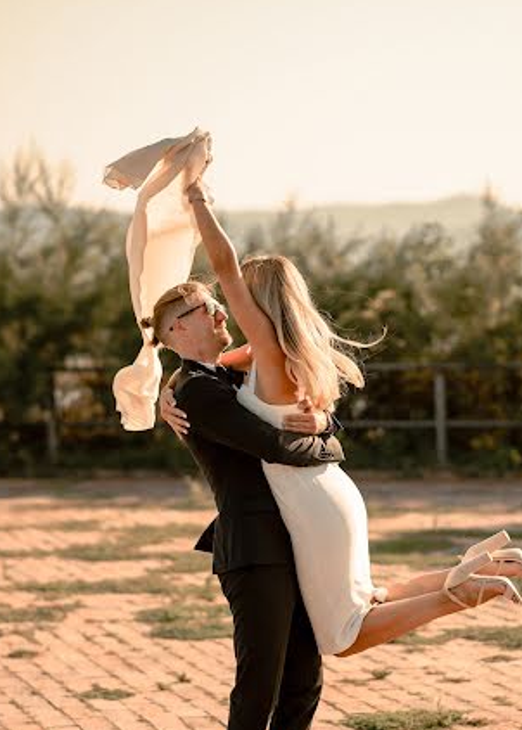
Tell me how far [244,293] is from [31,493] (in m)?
15.1

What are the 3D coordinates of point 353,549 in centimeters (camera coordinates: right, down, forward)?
(31, 61, 658)

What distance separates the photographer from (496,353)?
23.3m

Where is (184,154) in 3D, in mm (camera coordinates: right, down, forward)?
(-253, -690, 6552)

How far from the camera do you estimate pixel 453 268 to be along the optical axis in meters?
24.0

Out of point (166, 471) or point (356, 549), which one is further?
point (166, 471)

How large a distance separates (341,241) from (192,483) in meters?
5.82

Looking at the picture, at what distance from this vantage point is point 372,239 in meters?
24.7

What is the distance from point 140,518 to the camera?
18.6 metres

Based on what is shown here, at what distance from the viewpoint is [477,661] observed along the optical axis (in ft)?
34.5

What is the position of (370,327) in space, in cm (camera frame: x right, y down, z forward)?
(129, -44, 2333)

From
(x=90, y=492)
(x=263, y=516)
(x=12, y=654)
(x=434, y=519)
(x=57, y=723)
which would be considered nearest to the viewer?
(x=263, y=516)

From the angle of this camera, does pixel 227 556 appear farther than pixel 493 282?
No

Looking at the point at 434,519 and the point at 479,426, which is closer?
the point at 434,519

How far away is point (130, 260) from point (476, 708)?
11.6 ft

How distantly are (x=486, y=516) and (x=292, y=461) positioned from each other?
12.0 m

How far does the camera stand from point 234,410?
6.47m

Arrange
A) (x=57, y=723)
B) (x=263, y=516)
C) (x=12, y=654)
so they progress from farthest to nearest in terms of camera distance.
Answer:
1. (x=12, y=654)
2. (x=57, y=723)
3. (x=263, y=516)

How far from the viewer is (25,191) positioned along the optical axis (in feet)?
83.6

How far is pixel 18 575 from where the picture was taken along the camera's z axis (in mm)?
14469

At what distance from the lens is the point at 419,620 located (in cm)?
656

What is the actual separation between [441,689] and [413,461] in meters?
13.3

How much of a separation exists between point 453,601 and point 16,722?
3286 millimetres
